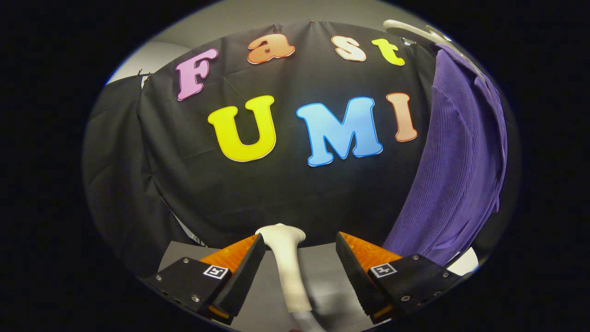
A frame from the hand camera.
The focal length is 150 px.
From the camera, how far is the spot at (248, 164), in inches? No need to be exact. 24
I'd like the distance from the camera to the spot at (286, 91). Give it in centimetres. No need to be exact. 53
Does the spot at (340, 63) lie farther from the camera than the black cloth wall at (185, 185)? no
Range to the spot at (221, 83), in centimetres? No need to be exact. 47
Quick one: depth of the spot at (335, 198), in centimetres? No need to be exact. 71
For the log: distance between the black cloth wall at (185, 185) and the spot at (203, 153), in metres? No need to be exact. 0.23
